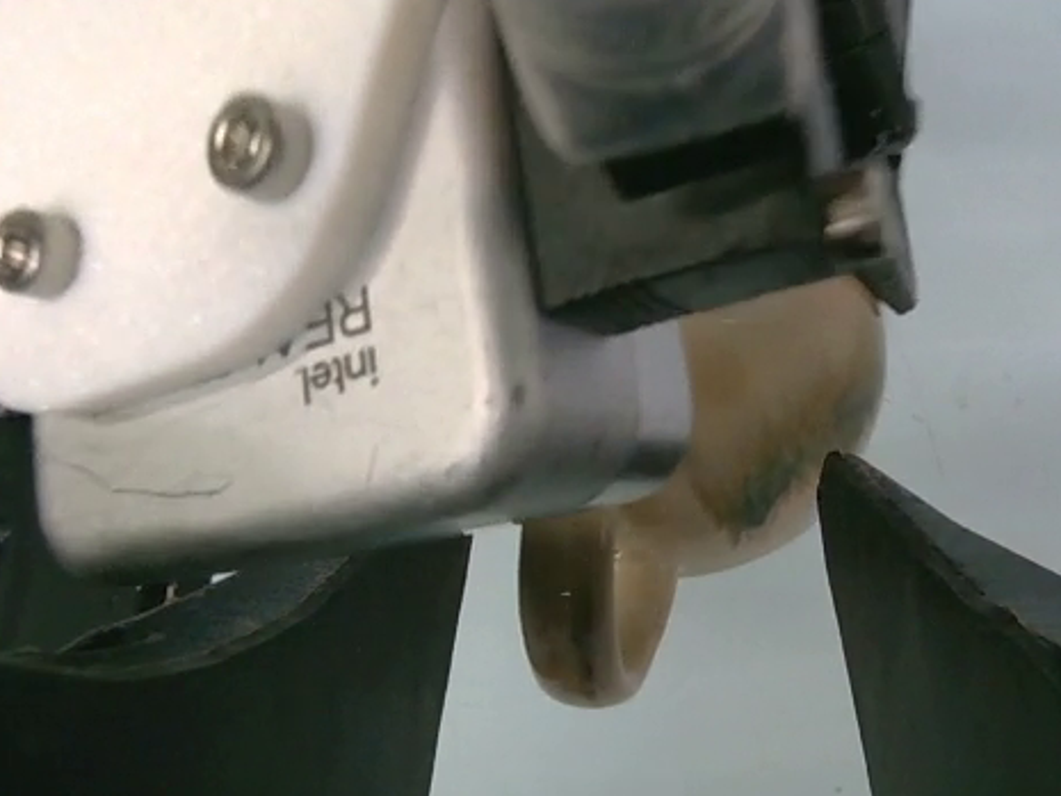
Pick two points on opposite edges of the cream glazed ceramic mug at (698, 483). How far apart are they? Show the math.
Physical size ≈ 9.8 cm
Opposite edges: (541, 684), (858, 280)
Apparent size = sqrt((858 - 541)^2 + (684 - 280)^2) = 514 px
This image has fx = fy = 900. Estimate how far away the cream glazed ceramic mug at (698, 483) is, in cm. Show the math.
Distance = focal length * physical size / apparent size = 900 * 9.8 / 514 = 17.2 cm
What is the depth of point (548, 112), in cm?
4.7
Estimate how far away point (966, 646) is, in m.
0.083
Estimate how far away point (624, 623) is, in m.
0.162
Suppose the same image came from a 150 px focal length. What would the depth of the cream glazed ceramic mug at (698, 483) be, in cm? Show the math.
Distance = focal length * physical size / apparent size = 150 * 9.8 / 514 = 2.9 cm
